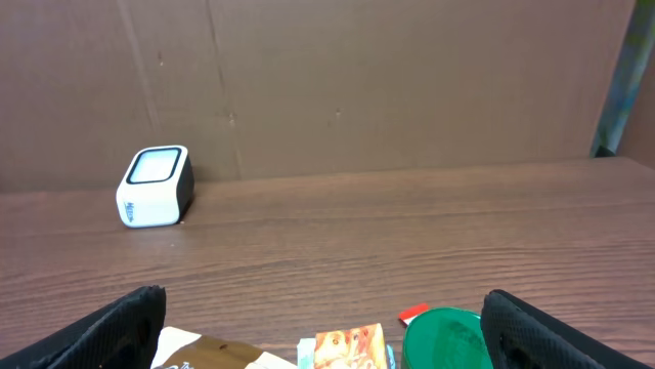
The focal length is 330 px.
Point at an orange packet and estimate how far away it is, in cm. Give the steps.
Pixel: (348, 350)
Edges: (315, 345), (384, 345)
Size in the image = 384 − 315 = 69 px
Actual size ≈ 4.9 cm
Depth = focal length × actual size / size in the image = 330 × 4.9 / 69 = 23.4 cm
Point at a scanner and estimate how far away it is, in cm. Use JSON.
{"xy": [157, 185], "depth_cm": 48.5}
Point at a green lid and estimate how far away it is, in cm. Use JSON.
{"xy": [445, 336], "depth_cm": 19.8}
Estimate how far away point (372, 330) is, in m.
0.24
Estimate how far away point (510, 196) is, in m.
0.51
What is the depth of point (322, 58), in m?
0.55
